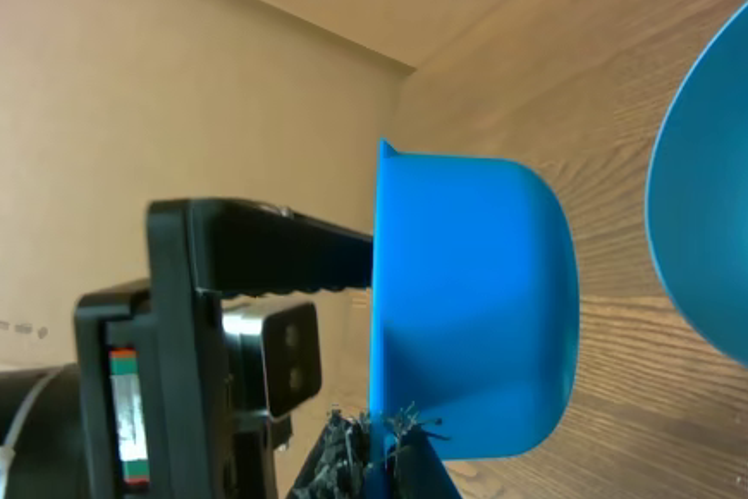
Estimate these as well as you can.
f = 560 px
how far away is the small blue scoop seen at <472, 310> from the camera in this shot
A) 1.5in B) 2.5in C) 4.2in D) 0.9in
C

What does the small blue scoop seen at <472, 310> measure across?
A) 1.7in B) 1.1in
A

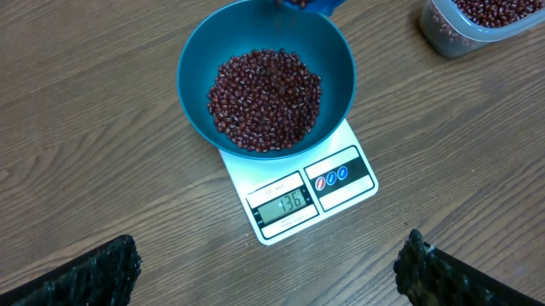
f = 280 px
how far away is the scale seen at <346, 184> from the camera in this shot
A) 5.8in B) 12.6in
B

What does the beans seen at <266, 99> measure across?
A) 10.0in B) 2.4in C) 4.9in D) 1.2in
C

